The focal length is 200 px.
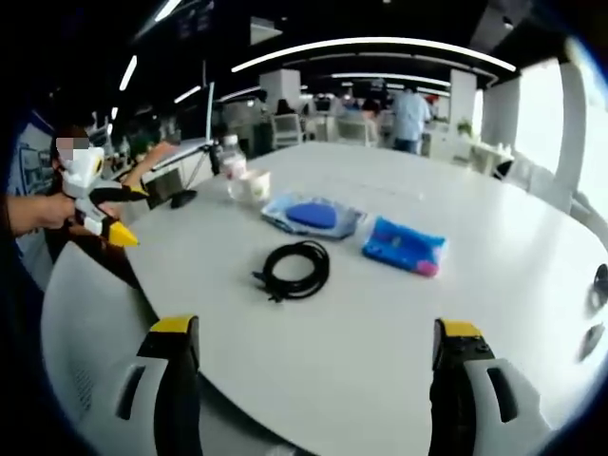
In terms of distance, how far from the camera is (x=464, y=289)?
243 mm

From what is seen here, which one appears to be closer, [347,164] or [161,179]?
[347,164]

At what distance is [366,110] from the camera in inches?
91.93

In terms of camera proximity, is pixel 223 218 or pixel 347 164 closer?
pixel 223 218

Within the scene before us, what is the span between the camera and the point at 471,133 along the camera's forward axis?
2.242 m

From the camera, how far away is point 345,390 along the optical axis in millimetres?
156

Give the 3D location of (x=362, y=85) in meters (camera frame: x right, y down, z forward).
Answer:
(0.838, -2.496, 2.706)

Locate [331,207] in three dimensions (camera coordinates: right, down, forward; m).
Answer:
(0.039, -0.051, 0.435)

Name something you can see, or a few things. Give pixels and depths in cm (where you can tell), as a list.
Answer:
- laptop [180, 144]
- cable [296, 268]
- packet [403, 246]: 31.8 cm
- cup [253, 186]: 43.6 cm
- bottle [229, 165]: 45.6 cm

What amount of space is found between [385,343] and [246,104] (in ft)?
16.676

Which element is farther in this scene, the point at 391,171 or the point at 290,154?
the point at 290,154

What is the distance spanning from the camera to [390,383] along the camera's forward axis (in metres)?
0.155

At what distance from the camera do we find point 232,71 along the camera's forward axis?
3700mm

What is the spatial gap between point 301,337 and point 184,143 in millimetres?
924

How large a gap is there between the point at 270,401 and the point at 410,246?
30.4cm

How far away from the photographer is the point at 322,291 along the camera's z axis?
27.0 centimetres

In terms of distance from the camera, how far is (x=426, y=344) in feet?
0.611

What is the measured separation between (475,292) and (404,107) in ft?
8.636
